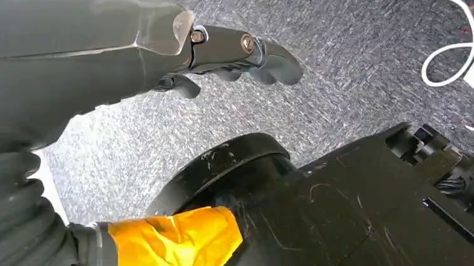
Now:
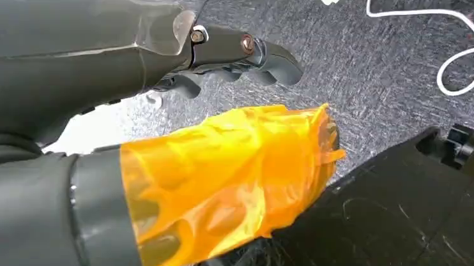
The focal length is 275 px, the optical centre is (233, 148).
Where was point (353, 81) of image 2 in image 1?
[345, 51]
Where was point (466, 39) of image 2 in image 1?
[461, 32]
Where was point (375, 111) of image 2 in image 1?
[358, 86]
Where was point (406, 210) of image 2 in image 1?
[362, 201]
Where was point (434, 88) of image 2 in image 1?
[418, 75]
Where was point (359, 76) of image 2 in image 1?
[352, 47]
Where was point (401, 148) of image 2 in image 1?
[373, 140]
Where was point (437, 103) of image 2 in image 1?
[416, 90]
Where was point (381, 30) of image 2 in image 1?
[386, 3]
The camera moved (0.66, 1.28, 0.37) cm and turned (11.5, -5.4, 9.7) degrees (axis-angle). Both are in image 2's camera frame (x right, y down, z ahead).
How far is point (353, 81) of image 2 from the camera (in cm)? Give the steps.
In image 1: (345, 51)
Lens distortion: small
With the camera's turn undone = (345, 51) rotated by (-11.5, 5.4, -9.7) degrees = (356, 88)
Disparity in y = 88 - 81 = 7 px, too small to triangulate
Depth ≈ 59.3 cm
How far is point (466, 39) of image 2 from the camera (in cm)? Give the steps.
In image 1: (461, 32)
Lens distortion: small
With the camera's turn undone = (461, 32) rotated by (-11.5, 5.4, -9.7) degrees = (469, 48)
Disparity in y = 48 - 39 = 9 px, too small to triangulate
Depth ≈ 46.5 cm
